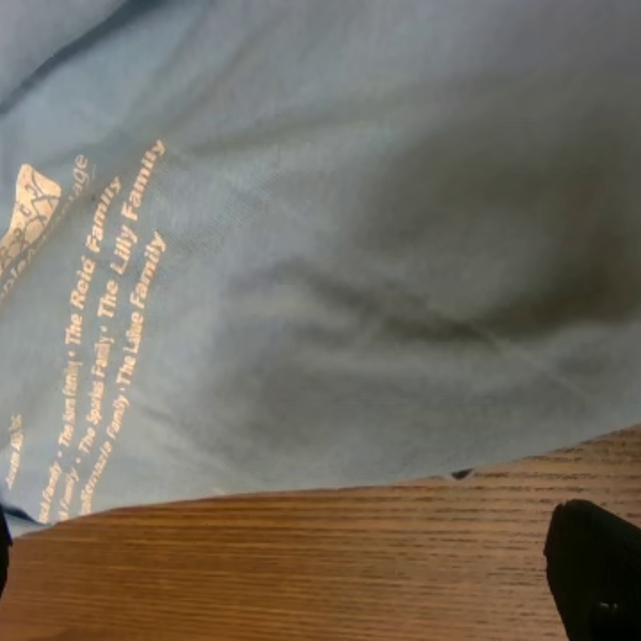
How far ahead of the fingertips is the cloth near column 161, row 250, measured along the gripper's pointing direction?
That'd be 8.0 centimeters.
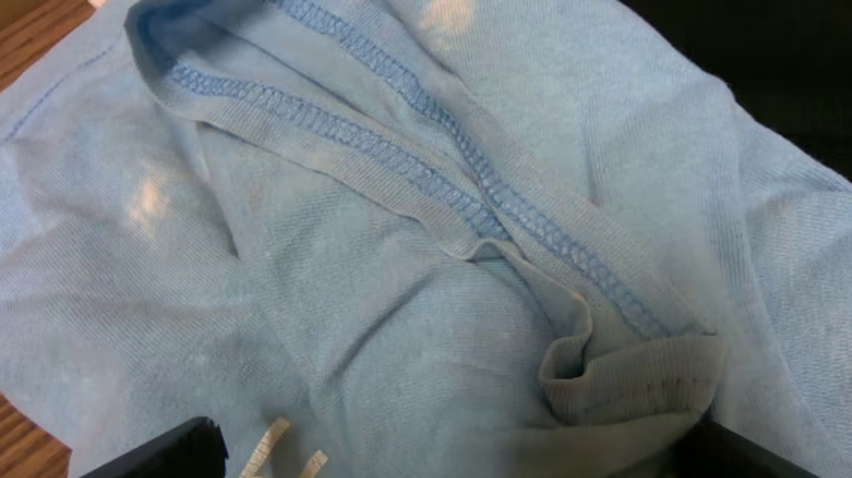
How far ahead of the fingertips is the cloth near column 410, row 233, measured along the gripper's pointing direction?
That'd be 3.9 centimeters.
